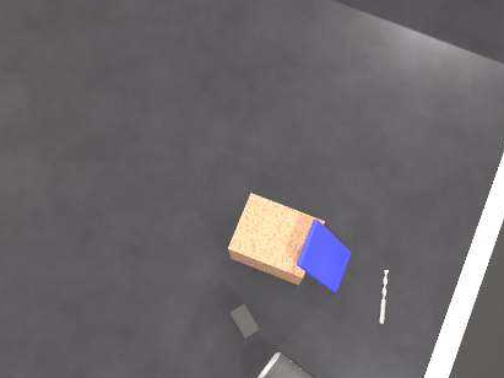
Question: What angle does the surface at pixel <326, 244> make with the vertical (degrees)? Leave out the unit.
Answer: 30

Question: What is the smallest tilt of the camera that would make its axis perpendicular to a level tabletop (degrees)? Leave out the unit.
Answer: 16

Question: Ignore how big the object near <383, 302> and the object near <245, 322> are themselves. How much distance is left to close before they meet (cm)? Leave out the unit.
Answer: 15.8

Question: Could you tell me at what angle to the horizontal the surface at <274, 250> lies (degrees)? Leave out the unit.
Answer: 0

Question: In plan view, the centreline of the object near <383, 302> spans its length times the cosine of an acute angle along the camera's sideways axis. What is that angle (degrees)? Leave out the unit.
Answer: 83

